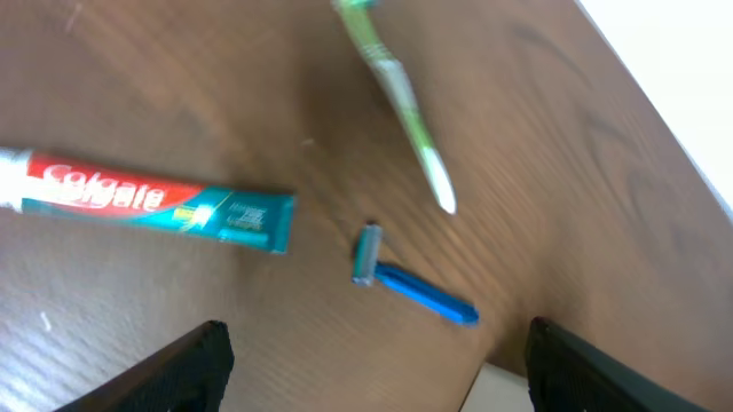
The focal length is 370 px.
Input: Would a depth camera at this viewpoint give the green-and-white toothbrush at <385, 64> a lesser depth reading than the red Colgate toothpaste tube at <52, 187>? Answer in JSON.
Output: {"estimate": "no"}
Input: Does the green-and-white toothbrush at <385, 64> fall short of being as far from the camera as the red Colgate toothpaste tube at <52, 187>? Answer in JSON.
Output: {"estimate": "no"}
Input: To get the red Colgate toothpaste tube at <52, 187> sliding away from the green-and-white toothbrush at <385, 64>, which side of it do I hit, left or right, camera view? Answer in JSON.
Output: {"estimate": "right"}
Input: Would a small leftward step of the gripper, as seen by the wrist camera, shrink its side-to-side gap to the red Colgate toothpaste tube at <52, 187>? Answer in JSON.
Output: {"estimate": "yes"}
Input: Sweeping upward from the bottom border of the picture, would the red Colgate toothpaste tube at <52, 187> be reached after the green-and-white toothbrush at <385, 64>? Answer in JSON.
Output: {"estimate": "no"}
